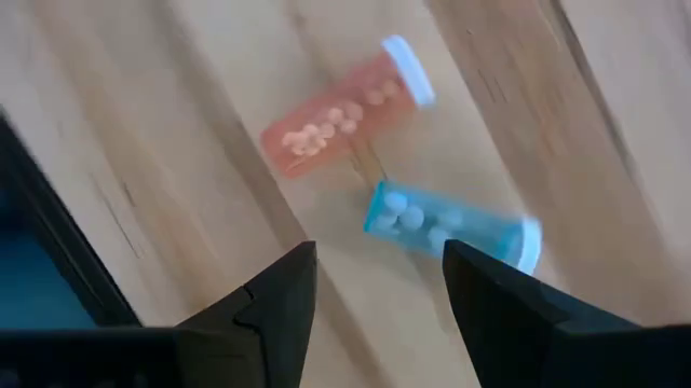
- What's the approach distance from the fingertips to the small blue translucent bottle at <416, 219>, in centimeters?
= 3
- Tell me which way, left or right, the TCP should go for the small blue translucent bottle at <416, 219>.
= right
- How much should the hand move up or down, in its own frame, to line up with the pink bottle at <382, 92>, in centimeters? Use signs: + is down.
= -4
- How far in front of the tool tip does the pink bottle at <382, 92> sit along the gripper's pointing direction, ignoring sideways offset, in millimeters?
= 50
